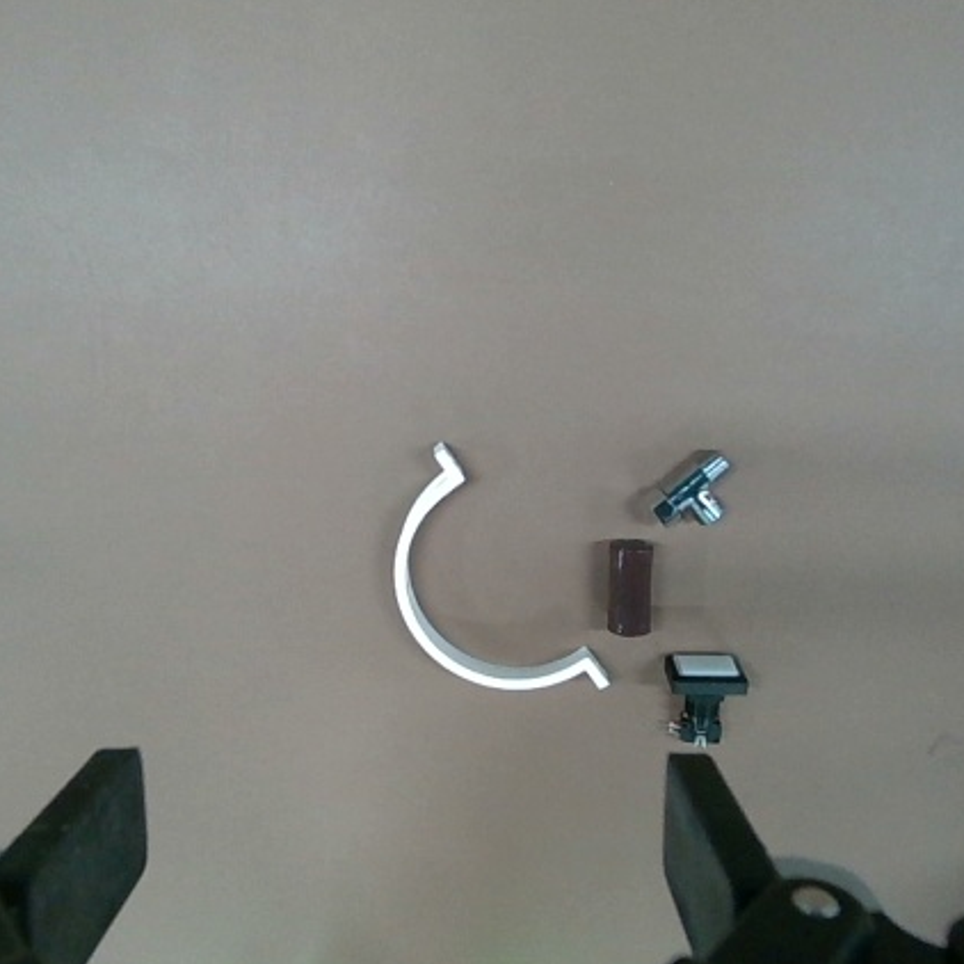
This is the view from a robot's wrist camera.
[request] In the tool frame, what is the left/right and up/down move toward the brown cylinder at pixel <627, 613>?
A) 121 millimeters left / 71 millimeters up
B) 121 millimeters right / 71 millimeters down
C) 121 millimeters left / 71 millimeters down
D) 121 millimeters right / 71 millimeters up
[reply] B)
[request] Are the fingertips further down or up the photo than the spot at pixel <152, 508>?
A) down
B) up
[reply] A)
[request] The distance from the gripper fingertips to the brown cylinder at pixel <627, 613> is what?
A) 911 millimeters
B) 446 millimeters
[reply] B)
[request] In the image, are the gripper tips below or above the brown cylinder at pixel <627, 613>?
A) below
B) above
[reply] A)
